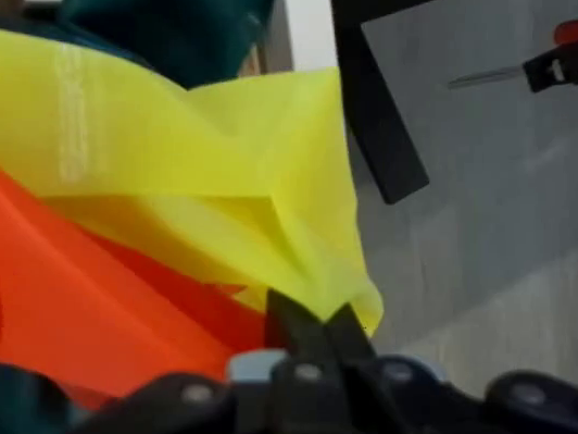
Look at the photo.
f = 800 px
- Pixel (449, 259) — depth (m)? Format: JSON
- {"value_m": 1.35}
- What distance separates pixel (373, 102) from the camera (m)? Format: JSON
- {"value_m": 1.19}
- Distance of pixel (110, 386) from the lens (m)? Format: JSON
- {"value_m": 0.15}
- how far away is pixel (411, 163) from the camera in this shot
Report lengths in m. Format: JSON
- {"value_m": 1.22}
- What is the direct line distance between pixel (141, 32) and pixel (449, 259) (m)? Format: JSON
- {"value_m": 1.05}
